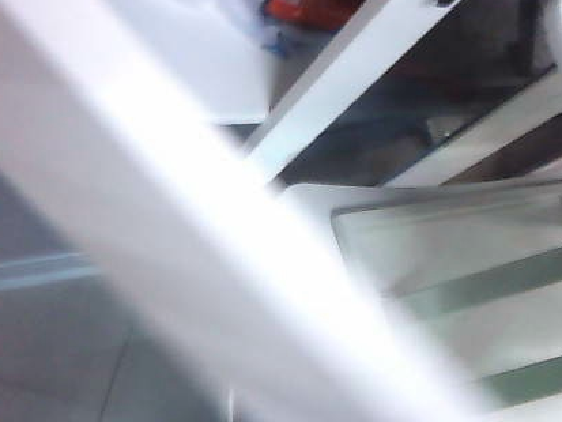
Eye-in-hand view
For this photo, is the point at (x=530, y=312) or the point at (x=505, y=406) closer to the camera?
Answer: The point at (x=505, y=406)
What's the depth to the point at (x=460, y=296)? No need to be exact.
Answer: 72 centimeters
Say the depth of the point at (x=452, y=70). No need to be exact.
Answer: 65 centimeters
